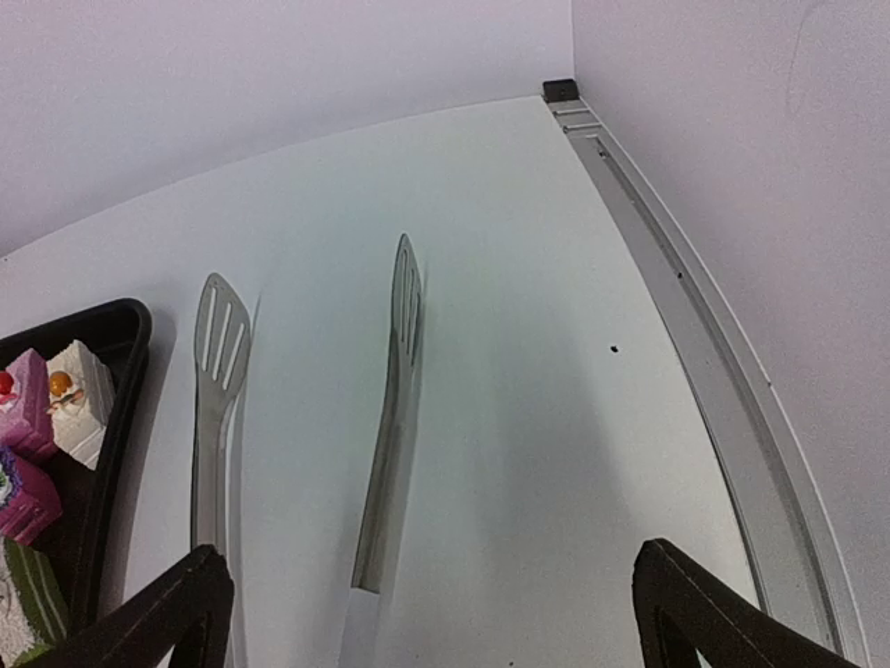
how much further forward from fingertips to the pink layered slice seen at <25, 425>
No need to be exact. Spell it out.

Nine centimetres.

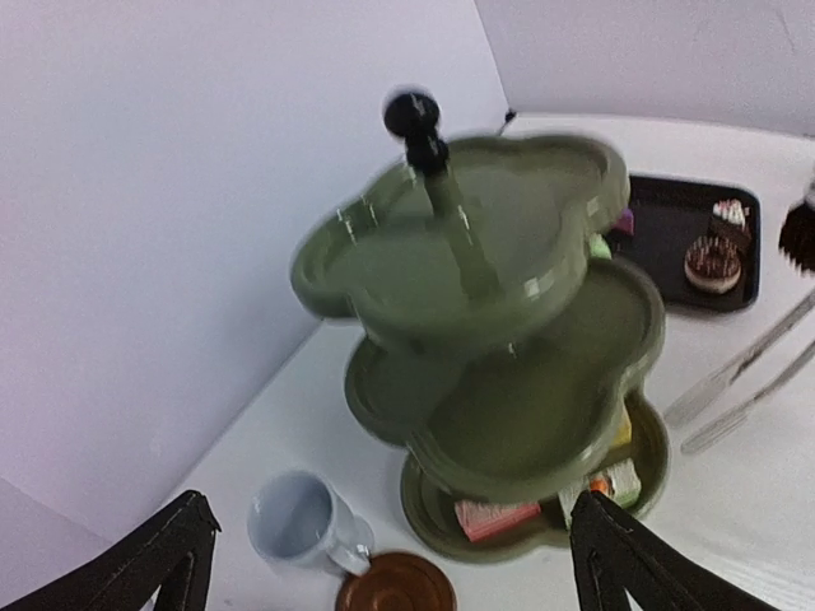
how much further forward from fingertips to the dark knob seen at <411, 111>
No need to be exact. Spell it out.

Sixteen centimetres.

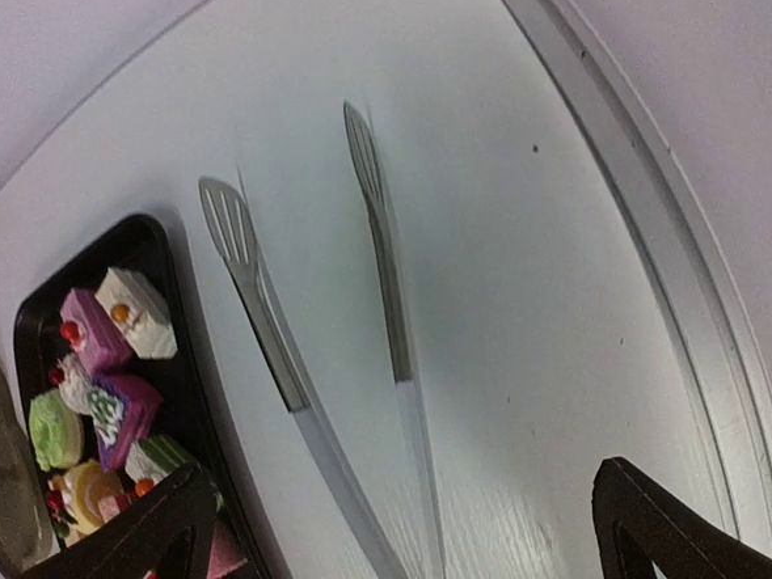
how much further forward from fingertips to the tray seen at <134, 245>
No need to be exact. Spell it out.

Twenty-two centimetres.

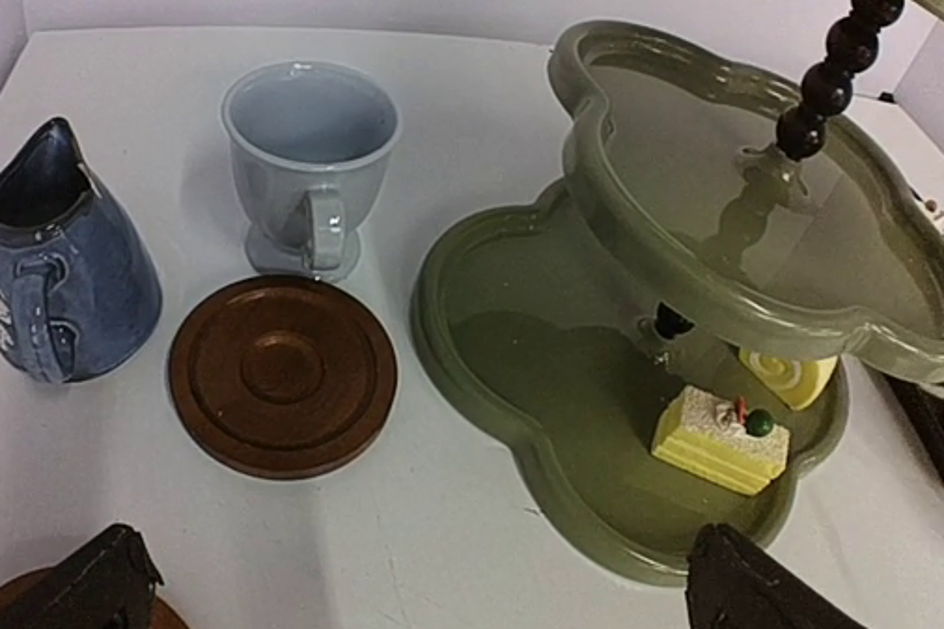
how much further forward from fingertips to the dark-blue cup
No need to be exact. Spell it out.

Fifteen centimetres.

